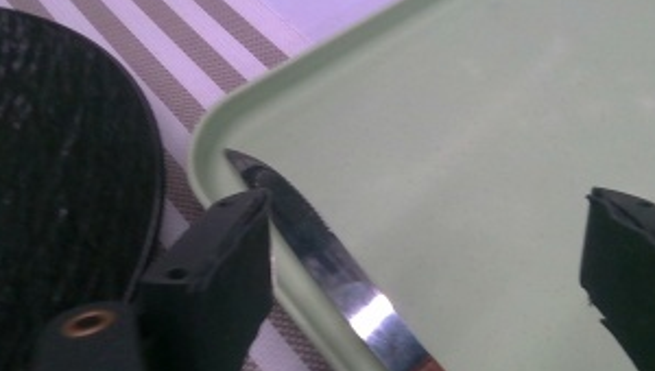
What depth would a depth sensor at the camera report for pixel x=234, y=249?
roughly 81 millimeters

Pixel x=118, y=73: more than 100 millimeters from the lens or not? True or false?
true

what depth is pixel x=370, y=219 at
roughly 173 millimeters

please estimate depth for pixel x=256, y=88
roughly 195 millimeters

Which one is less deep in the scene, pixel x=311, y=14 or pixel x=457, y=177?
pixel x=457, y=177

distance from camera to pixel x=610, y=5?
roughly 231 millimeters

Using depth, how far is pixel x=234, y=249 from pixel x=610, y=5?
roughly 244 millimeters

